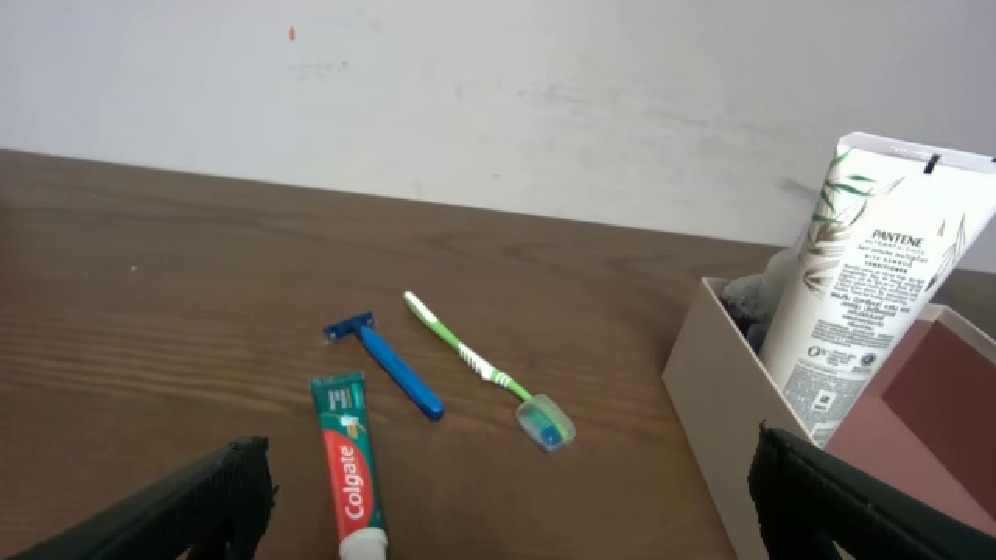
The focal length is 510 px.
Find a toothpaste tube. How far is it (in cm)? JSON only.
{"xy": [336, 391], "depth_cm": 31.9}
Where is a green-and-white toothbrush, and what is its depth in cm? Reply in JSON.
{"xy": [540, 417], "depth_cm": 32.0}
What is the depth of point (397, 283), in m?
0.452
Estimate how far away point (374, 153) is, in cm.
58.4
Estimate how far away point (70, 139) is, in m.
0.569
